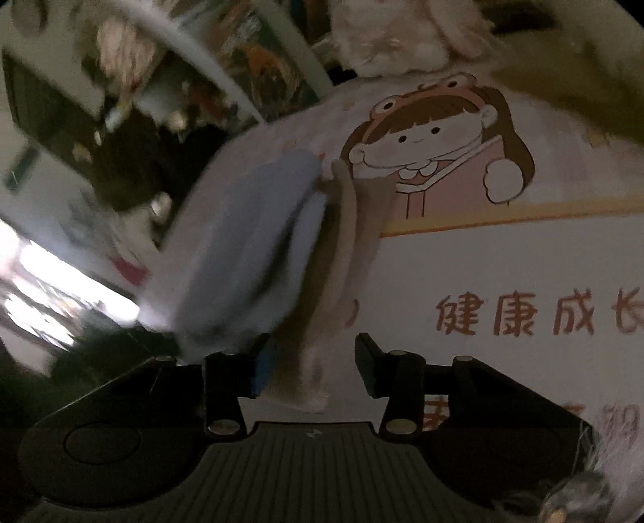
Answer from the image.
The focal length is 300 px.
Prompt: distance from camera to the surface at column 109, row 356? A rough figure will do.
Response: around 161 millimetres

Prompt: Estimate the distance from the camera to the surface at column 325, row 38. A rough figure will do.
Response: around 407 millimetres

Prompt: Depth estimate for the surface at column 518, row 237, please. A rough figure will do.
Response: around 156 millimetres

